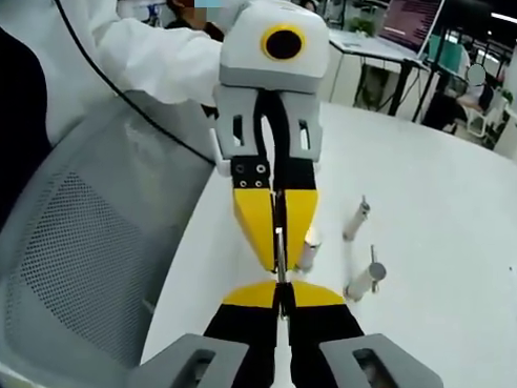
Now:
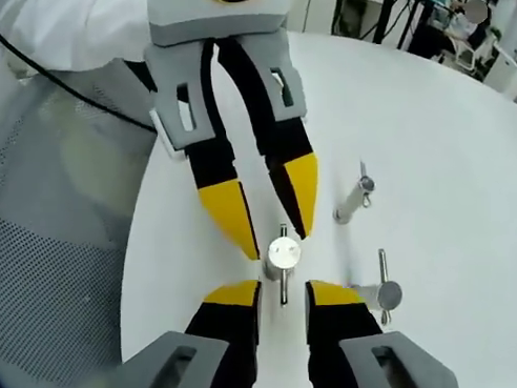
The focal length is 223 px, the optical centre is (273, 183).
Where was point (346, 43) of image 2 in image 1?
[364, 114]
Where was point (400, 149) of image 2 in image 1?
[397, 198]
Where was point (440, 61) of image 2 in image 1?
[453, 130]
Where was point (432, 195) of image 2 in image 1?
[420, 230]
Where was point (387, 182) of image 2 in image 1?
[384, 219]
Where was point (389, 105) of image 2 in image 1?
[391, 166]
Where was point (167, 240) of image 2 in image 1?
[219, 241]
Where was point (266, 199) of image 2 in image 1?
hidden
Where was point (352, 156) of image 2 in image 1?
[359, 200]
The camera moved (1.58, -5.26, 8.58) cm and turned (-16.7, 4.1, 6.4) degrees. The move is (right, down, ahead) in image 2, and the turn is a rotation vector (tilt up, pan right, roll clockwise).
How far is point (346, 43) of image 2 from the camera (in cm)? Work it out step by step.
Same point in image 1: (364, 114)
Lens distortion: too large to triangulate
Estimated depth ≈ 39.8 cm
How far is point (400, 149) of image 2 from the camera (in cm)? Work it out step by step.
Same point in image 1: (397, 198)
Lens distortion: too large to triangulate
Estimated depth ≈ 25.2 cm
